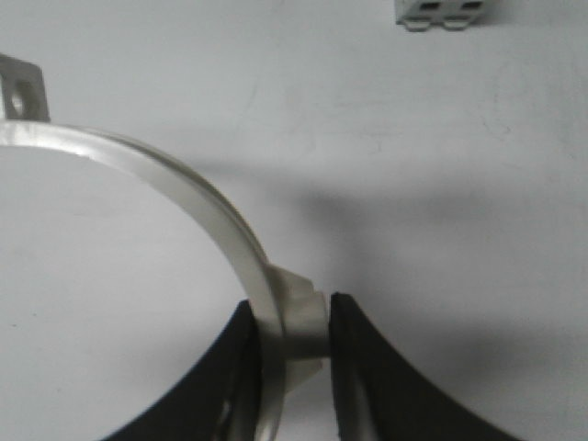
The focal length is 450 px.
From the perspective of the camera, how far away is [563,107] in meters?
0.212

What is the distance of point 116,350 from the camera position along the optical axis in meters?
0.203

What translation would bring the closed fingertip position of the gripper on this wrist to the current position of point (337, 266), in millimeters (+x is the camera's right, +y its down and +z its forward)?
(18, -6, 89)

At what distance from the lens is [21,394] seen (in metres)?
0.202

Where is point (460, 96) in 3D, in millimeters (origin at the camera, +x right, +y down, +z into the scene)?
(78, -53, 210)

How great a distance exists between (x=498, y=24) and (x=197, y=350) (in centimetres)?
20.3

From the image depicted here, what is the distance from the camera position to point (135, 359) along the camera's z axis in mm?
202

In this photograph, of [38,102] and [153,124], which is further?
[153,124]

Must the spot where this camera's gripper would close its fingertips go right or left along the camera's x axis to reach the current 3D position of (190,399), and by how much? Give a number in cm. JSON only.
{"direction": "left", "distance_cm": 1.9}

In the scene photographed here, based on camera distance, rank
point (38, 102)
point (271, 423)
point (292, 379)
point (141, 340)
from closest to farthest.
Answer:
point (271, 423) < point (292, 379) < point (38, 102) < point (141, 340)

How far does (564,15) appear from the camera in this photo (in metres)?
0.214

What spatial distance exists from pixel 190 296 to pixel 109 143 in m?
0.115

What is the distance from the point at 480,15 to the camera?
0.695 feet

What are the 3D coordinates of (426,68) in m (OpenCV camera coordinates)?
(0.063, -0.065, 0.210)

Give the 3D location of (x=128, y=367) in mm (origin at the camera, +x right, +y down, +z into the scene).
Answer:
(-72, 70, 203)

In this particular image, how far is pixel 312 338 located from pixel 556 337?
16.8 cm

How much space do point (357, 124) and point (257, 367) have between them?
0.485 feet

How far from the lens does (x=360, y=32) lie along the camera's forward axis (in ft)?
0.686

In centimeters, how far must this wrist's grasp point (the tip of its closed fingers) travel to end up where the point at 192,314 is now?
9.9

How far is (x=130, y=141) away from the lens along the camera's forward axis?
0.334ft

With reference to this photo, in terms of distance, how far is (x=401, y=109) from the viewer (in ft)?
0.686

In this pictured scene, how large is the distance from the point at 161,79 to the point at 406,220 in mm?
128

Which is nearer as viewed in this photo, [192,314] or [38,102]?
[38,102]

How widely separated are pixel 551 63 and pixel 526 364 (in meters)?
0.139

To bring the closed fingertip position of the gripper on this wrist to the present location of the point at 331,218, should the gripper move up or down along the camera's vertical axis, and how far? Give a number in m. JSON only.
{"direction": "up", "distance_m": 0.028}

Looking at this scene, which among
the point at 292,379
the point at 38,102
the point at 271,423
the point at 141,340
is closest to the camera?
the point at 271,423

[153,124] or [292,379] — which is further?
[153,124]
